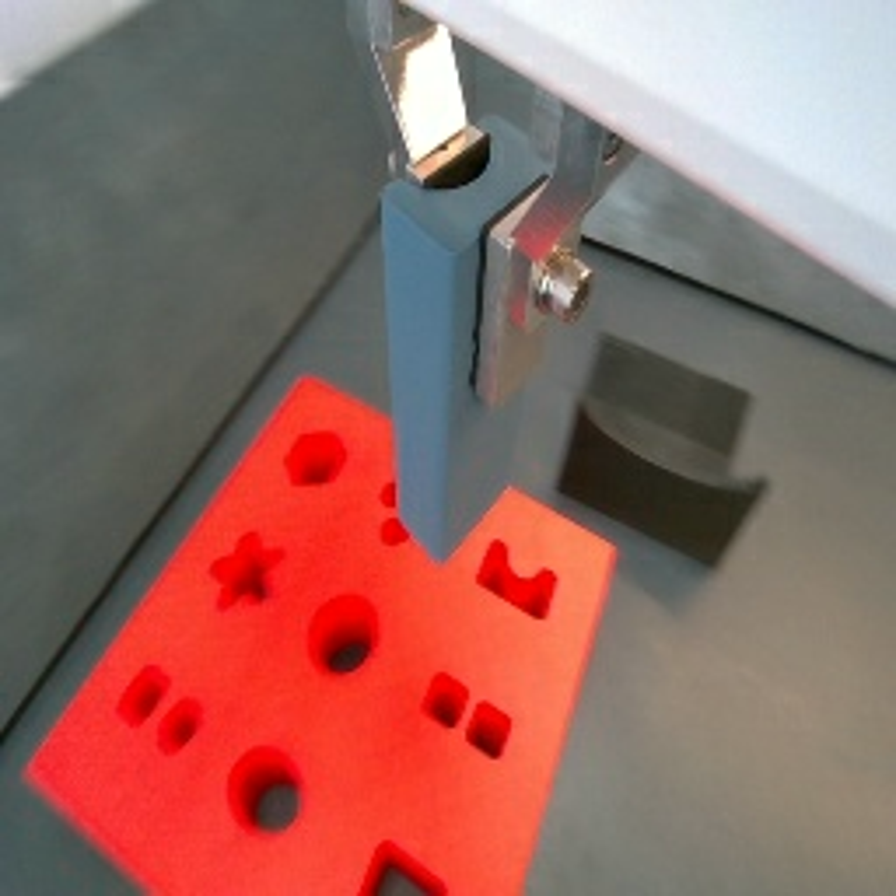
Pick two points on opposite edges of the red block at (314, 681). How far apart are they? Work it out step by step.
True size ≈ 23.2 cm
Edges: (147, 588), (544, 810)
Size in the image = √((544 − 147)² + (810 − 588)²) = 455 px
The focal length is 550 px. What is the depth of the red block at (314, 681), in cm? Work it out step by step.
Distance from the camera = focal length × true size ÷ size in the image = 550 × 23.2 ÷ 455 = 28.0 cm
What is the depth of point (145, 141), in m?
0.326
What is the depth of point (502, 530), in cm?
33.3
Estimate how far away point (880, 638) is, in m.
0.357
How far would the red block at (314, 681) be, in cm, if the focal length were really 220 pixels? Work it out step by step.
Distance from the camera = focal length × true size ÷ size in the image = 220 × 23.2 ÷ 455 = 11.2 cm
